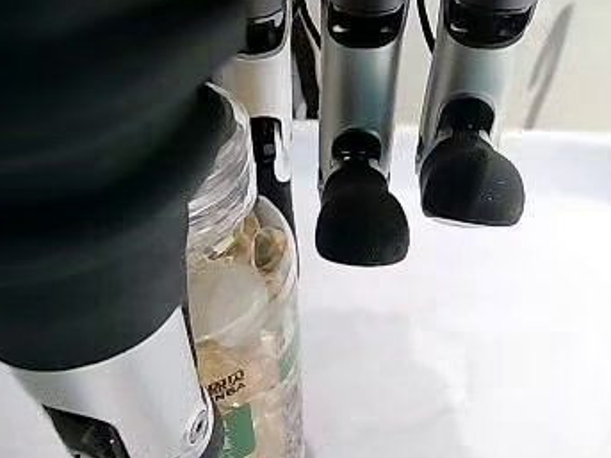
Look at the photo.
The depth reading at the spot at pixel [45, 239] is 2 inches.
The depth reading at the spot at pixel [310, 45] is 20 inches.
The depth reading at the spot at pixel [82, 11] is 2 inches.
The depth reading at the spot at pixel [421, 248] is 14 inches.
